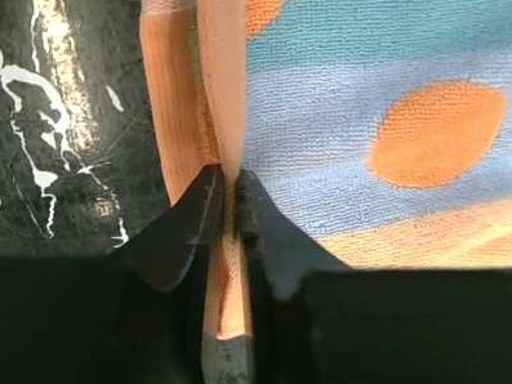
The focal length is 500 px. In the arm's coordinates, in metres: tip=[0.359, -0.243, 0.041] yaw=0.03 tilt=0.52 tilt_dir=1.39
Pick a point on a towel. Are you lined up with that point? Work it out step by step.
Towel: at (431, 98)
Where the gripper would land: (227, 173)
Offset right in the image ≈ 0.071 m
Offset up in the image ≈ 0.019 m
Image right, in the arm's axes = (cos(yaw), sin(yaw)) = (cos(0.03), sin(0.03)) = (1.000, 0.030)
Image up, in the arm's axes = (-sin(yaw), cos(yaw)) = (-0.030, 1.000)
Move = offset right * image right + offset up * image up = 0.071 * (1.000, 0.030) + 0.019 * (-0.030, 1.000) = (0.070, 0.021) m
New position = tip + move = (0.359, -0.243) + (0.070, 0.021) = (0.429, -0.222) m
Distance to move = sqrt(0.070^2 + 0.021^2) = 0.073 m
Lined up (within 0.02 m)? 0.073 >= 0.02, so no
